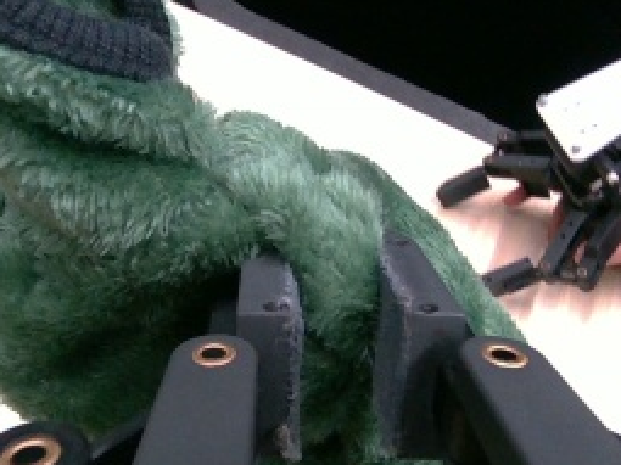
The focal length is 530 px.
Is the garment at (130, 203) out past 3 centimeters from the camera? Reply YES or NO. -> YES
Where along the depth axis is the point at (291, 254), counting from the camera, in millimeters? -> 93
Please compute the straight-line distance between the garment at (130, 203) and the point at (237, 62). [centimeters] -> 45.9
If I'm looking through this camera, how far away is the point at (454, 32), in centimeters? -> 107.7
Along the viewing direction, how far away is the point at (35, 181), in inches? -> 3.0
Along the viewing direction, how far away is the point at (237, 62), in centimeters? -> 50.9
